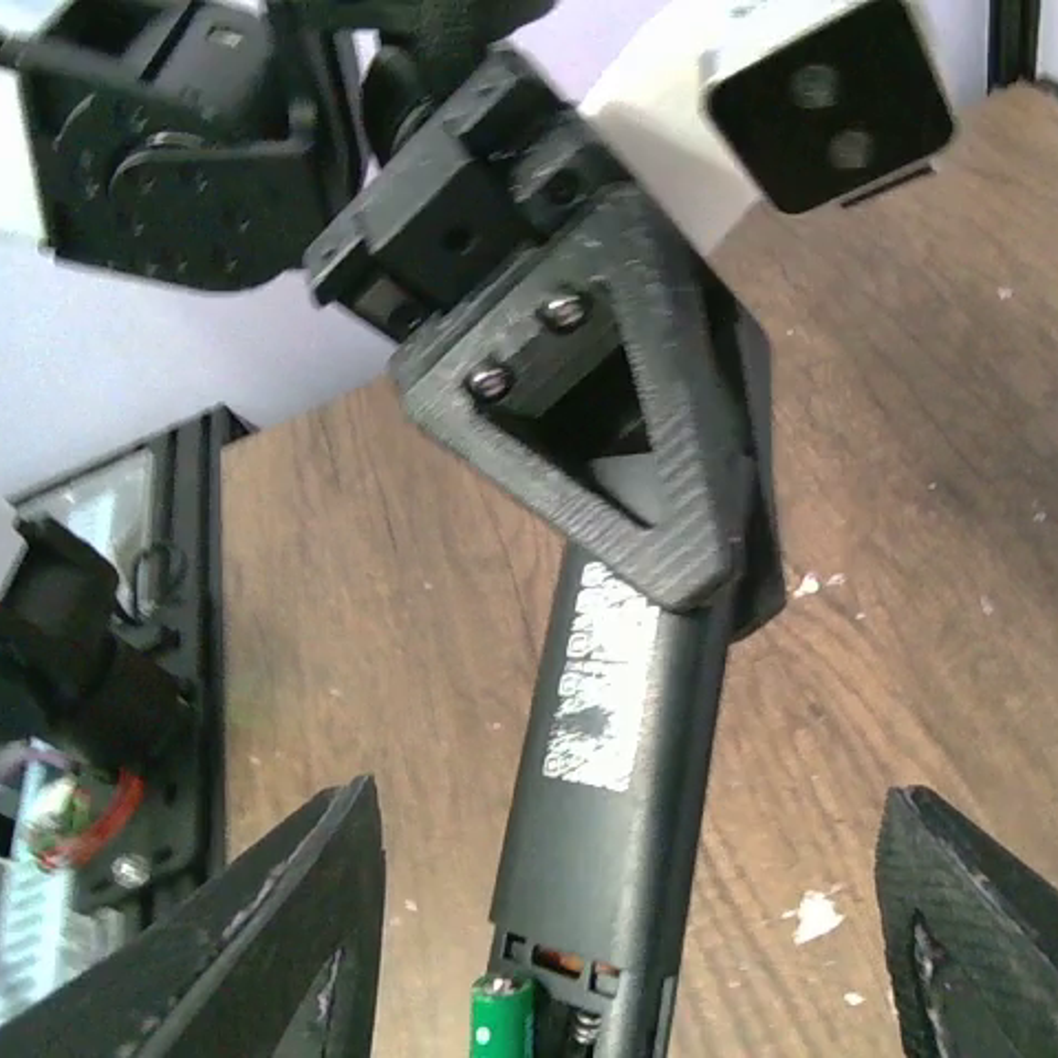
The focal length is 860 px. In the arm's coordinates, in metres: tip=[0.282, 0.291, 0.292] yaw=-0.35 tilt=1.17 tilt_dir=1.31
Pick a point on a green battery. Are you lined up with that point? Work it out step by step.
Green battery: at (501, 1001)
Going straight down, the gripper lands: below the image
Offset right in the image: about -0.037 m
Offset up in the image: about -0.003 m
Image right, in the arm's axes = (cos(yaw), sin(yaw)) = (cos(-0.35), sin(-0.35)) = (0.939, -0.343)
Image up, in the arm's axes = (-sin(yaw), cos(yaw)) = (0.343, 0.939)
Move = offset right * image right + offset up * image up = -0.037 * (0.939, -0.343) + (-0.003) * (0.343, 0.939) = (-0.036, 0.010) m
Goal = tip + move = (0.282, 0.291) + (-0.036, 0.010) = (0.246, 0.301) m
Distance to move = sqrt((-0.036)^2 + 0.010^2) = 0.037 m
Lined up (within 0.02 m)? 0.037 >= 0.02, so no
